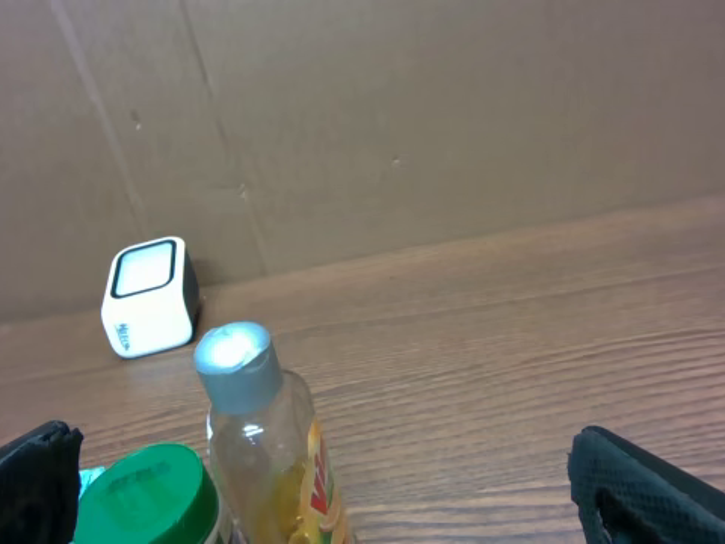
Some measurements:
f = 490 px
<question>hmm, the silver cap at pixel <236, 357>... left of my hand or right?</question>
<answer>left</answer>
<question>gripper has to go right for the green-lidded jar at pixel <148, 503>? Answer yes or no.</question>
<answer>No</answer>
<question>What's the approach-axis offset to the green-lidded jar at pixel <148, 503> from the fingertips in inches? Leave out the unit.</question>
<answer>3.7</answer>
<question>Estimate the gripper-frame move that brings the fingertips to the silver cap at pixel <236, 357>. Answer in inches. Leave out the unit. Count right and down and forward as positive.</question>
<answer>[-1.5, 1.4, 3.2]</answer>
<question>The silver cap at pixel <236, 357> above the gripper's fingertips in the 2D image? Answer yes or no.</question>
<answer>Yes</answer>
